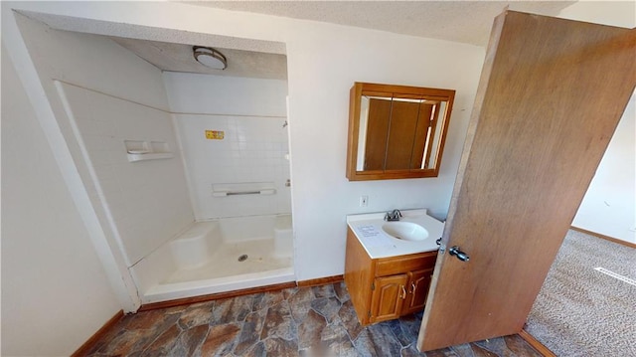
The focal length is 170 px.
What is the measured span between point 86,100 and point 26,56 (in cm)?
28

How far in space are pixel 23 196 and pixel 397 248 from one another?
221cm

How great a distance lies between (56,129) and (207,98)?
1.21m

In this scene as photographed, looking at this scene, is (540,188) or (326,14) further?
(326,14)

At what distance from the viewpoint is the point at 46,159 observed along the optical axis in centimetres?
104

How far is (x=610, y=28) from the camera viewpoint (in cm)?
68

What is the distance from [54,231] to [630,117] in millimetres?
6159

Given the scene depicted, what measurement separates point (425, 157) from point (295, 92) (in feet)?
3.99

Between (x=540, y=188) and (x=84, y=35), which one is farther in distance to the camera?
(x=84, y=35)

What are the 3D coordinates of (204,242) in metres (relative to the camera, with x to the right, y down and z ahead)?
(-1.35, 0.75, 2.04)

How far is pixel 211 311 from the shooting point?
4.81 ft

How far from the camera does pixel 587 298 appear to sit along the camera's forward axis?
1.57 m

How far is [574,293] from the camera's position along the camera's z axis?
162 centimetres

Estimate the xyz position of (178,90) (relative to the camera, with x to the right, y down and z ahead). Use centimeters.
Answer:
(-158, -99, 195)

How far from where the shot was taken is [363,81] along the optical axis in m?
1.31

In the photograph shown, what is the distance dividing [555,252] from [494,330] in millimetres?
679

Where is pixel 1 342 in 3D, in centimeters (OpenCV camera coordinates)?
(-156, 81, 85)

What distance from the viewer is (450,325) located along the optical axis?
1.12m

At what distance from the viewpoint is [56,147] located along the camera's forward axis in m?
1.06

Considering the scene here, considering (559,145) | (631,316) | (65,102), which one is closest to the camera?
(559,145)

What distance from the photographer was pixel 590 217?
2711 millimetres

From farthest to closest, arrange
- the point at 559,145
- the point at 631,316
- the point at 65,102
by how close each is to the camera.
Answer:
the point at 631,316 > the point at 65,102 > the point at 559,145

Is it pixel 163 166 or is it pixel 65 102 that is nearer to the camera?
pixel 65 102
